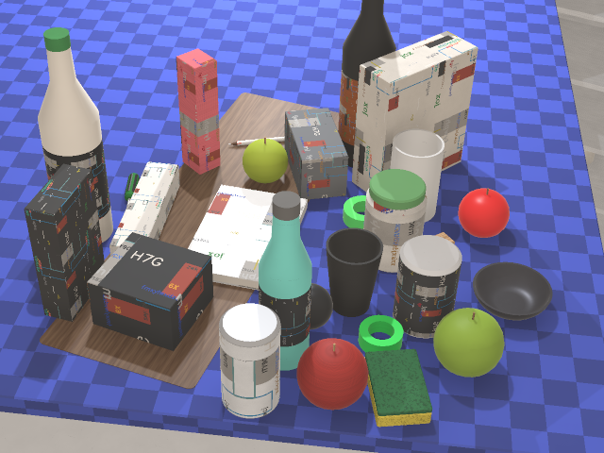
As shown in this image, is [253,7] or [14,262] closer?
[14,262]

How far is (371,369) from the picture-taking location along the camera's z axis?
1.126m

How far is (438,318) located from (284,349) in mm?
193

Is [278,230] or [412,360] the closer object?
[278,230]

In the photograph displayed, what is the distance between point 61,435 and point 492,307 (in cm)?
135.7

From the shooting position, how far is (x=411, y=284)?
3.779 ft

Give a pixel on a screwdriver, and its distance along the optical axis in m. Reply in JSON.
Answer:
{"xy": [131, 186], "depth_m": 1.406}

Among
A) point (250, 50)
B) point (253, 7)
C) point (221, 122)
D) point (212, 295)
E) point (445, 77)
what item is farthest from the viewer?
point (253, 7)

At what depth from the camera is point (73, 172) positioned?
3.829 feet

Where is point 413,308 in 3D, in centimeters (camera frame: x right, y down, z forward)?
(13.4, 9.8, 117.1)

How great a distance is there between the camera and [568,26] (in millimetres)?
2688

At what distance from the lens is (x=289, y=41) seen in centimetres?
178.9

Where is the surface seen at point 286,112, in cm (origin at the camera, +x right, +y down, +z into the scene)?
(-2.3, -17.0, 146.5)

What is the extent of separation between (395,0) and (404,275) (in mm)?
926

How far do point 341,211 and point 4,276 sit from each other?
18.43 inches

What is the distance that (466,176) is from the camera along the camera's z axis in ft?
4.821

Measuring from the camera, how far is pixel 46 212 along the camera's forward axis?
1.105m

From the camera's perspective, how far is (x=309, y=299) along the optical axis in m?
1.108
